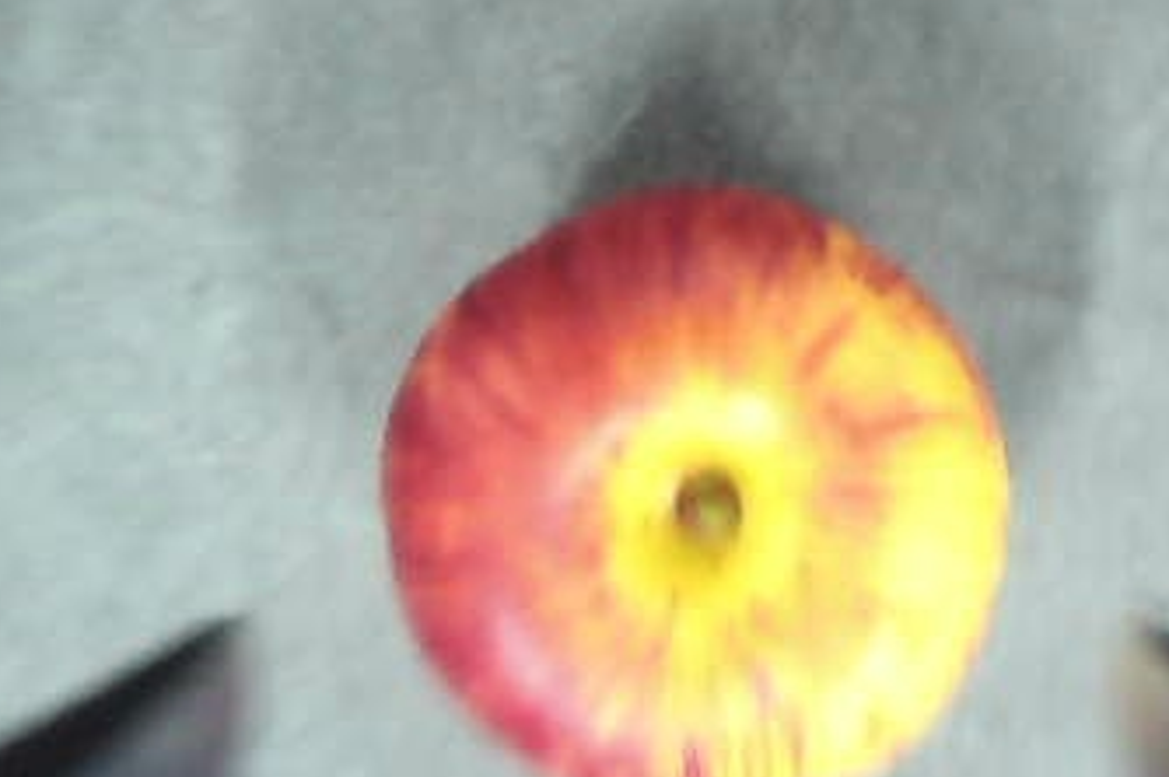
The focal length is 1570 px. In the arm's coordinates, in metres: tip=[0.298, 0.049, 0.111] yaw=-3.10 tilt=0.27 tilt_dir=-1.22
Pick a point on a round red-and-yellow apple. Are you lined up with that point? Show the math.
Round red-and-yellow apple: at (698, 460)
Where the gripper would land: (727, 545)
Gap right in the picture: about -0.004 m
Gap up in the picture: about 0.009 m
Picture right, in the arm's axes = (cos(yaw), sin(yaw)) = (cos(-3.10), sin(-3.10)) = (-0.999, -0.042)
Picture up, in the arm's axes = (-sin(yaw), cos(yaw)) = (0.042, -0.999)
Move = gap right * picture right + gap up * picture up = -0.004 * (-0.999, -0.042) + 0.009 * (0.042, -0.999) = (0.004, -0.009) m
Goal = tip + move = (0.298, 0.049) + (0.004, -0.009) = (0.302, 0.040) m
Length of the move = sqrt(0.004^2 + (-0.009)^2) = 0.010 m
Lined up (within 0.02 m)? 0.010 < 0.02, so yes
